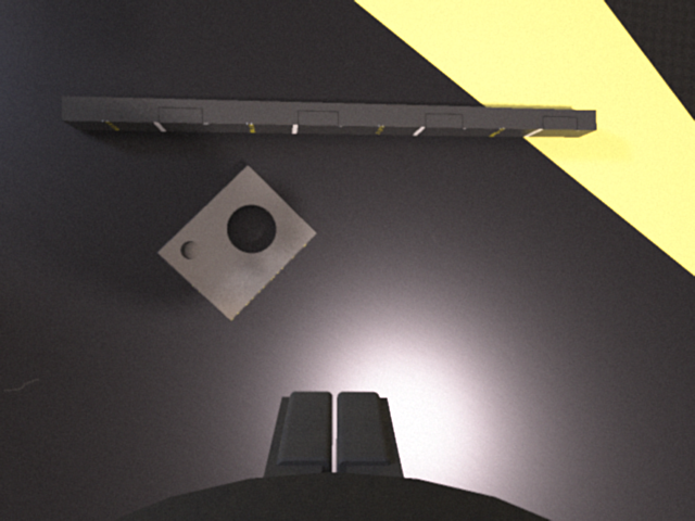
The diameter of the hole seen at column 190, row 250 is 0.9 cm.
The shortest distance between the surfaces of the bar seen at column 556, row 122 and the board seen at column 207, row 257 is 1.9 cm.
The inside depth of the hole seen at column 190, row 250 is 0.9 cm.
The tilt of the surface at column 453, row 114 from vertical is 90 deg.
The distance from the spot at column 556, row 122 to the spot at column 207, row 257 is 19.6 cm.
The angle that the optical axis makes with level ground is 81 deg.
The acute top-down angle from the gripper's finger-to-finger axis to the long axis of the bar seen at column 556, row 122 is 2 deg.
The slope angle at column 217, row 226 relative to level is 0 deg.
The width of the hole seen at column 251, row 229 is 2.4 cm.
